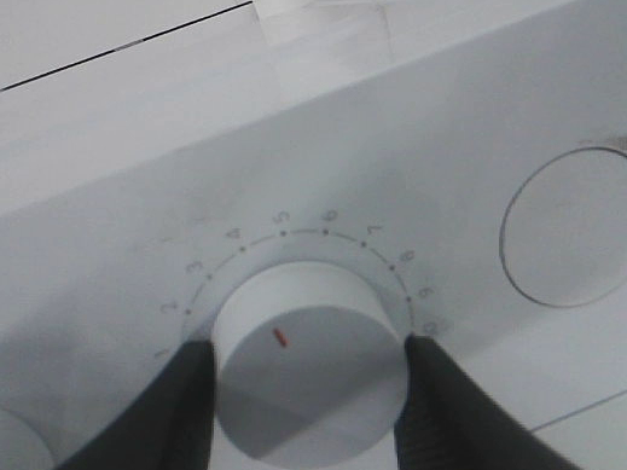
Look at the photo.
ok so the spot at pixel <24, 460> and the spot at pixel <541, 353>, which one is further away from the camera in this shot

spot at pixel <541, 353>

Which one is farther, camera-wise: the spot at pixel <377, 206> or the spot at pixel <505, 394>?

spot at pixel <505, 394>

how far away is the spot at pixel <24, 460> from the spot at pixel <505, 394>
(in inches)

3.9

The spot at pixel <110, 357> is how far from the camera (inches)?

4.5

